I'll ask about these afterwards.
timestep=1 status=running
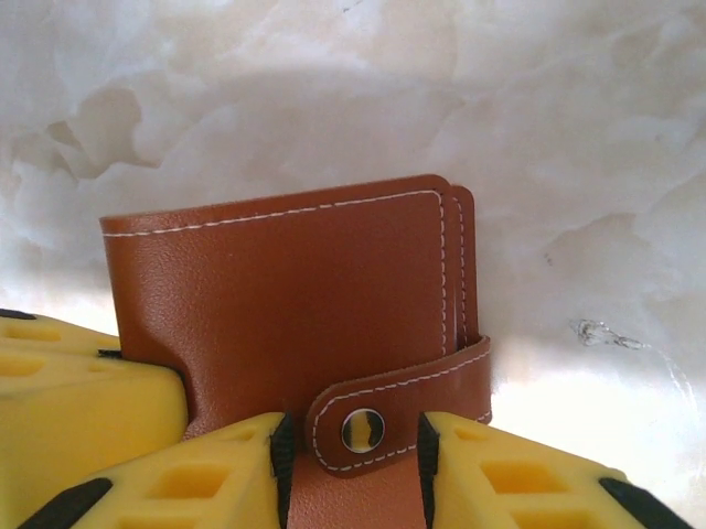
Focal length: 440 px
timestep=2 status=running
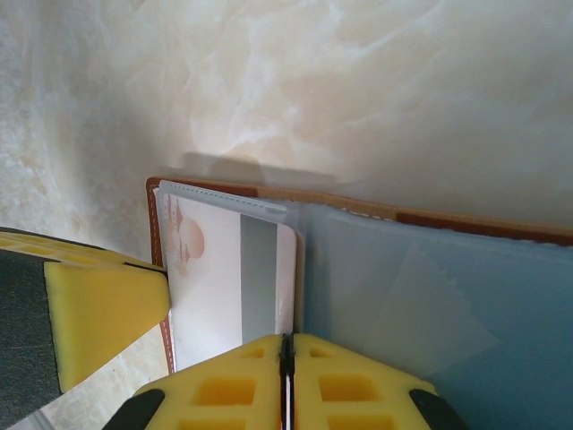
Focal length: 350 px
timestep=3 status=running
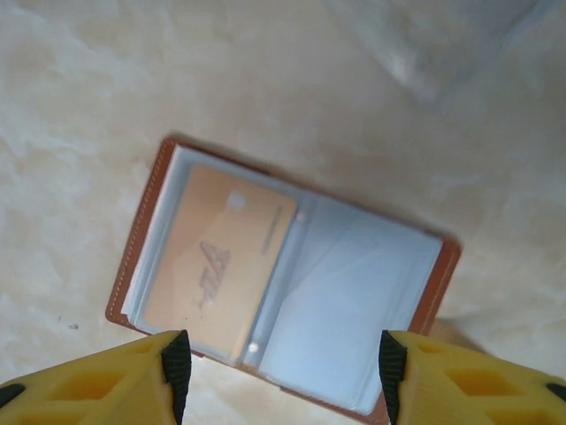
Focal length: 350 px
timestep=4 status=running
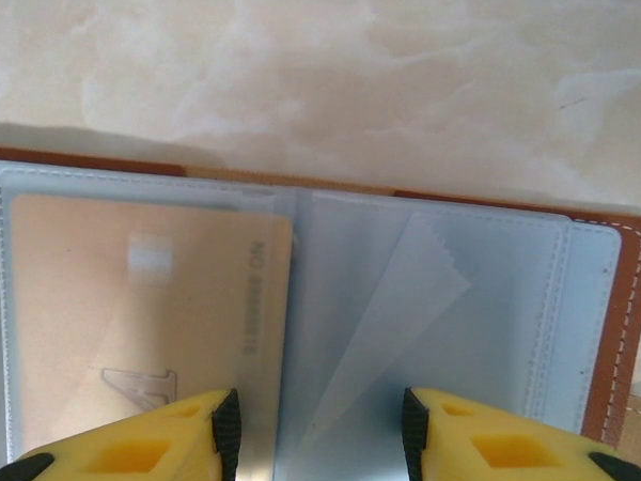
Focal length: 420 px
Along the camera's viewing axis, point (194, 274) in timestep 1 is 3.3 inches out.
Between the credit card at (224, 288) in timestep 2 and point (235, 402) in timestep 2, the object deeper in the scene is the credit card at (224, 288) in timestep 2.
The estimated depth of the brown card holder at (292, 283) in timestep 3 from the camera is 6.8 inches.
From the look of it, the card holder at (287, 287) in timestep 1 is 3.5 inches from the camera.
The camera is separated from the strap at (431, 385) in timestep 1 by 3.9 inches.
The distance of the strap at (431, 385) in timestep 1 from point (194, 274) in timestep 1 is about 2.2 inches.
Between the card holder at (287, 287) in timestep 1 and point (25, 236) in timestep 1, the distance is 5.2 inches.
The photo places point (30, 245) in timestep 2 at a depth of 4.5 inches.
